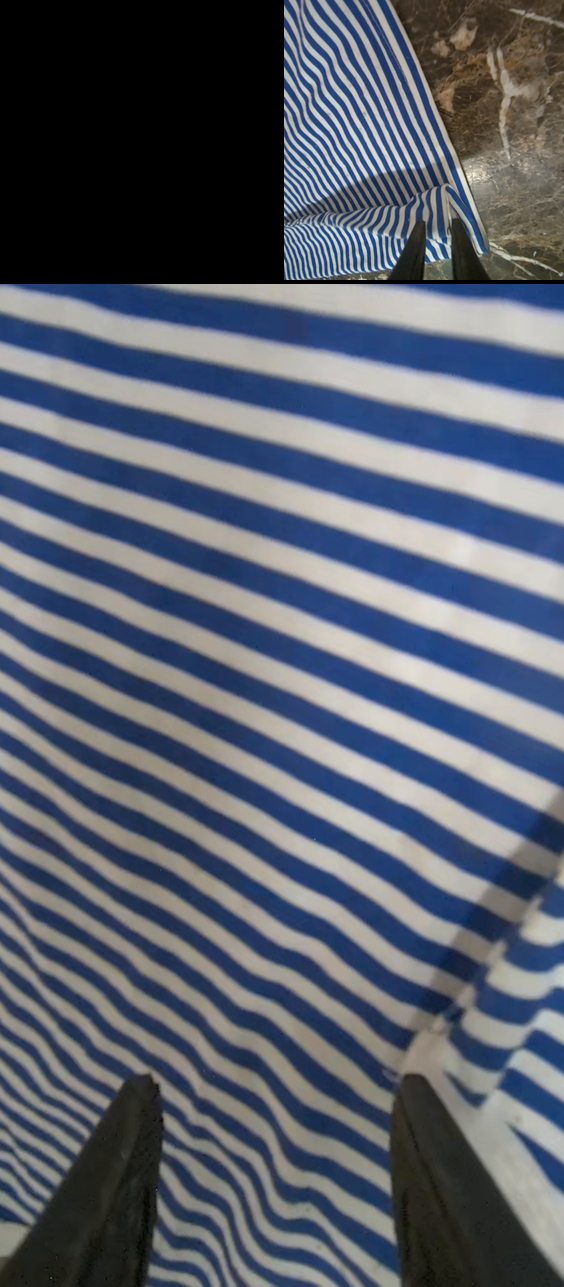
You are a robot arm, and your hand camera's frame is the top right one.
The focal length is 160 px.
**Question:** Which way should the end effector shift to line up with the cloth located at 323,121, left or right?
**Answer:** left

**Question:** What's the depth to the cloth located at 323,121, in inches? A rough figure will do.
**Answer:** 5

